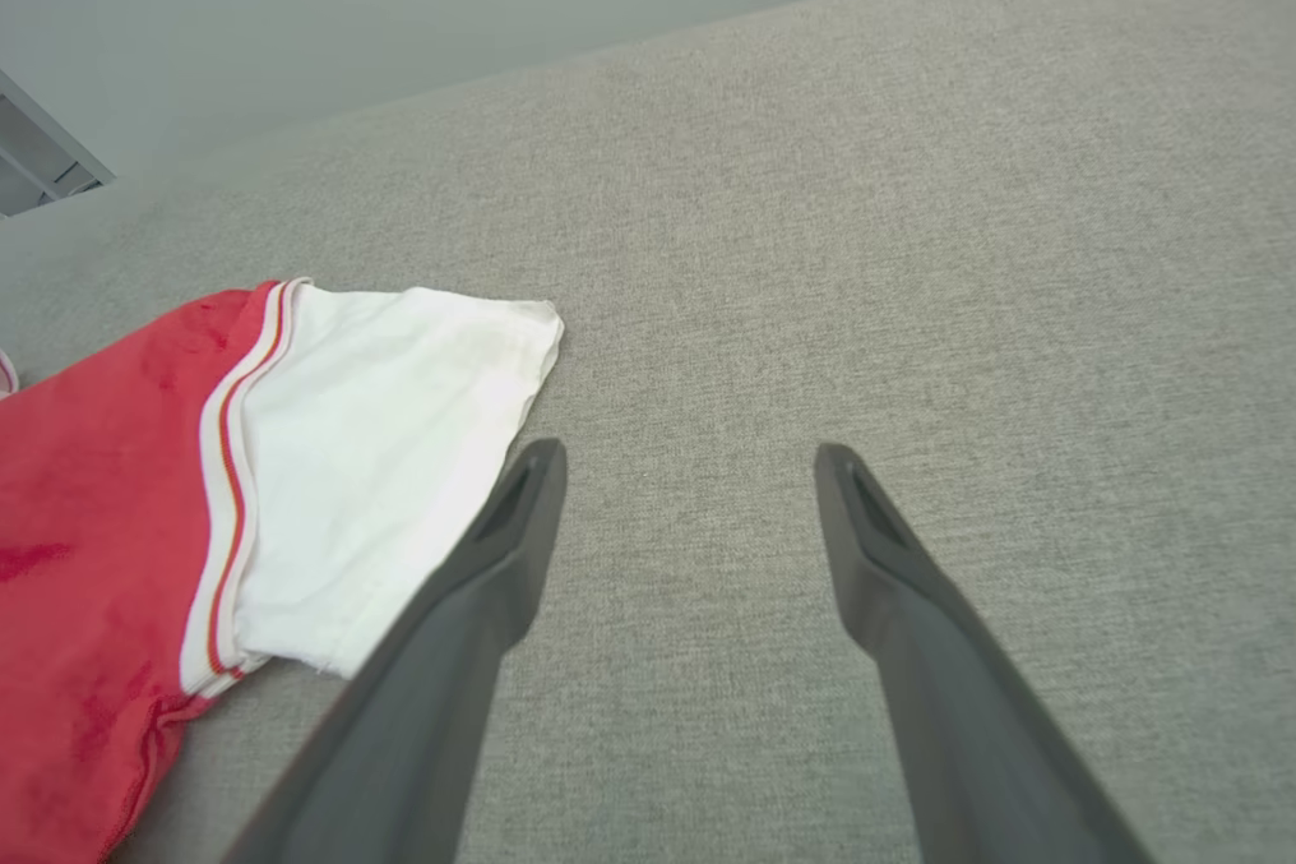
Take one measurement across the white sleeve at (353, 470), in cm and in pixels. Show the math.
Actual span ≈ 13.0 cm
Endpoints: (263, 652), (442, 292)
Apparent span = √((442 - 263)² + (652 - 292)²) = 402 px
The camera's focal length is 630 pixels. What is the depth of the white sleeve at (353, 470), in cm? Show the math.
Distance from the camera = focal length · actual span / apparent span = 630 · 13.0 / 402 = 20.4 cm
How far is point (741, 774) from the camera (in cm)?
14.5
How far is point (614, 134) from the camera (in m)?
0.290
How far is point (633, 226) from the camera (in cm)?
24.7
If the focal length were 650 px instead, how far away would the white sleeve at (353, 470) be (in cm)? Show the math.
Distance from the camera = focal length · actual span / apparent span = 650 · 13.0 / 402 = 21.0 cm
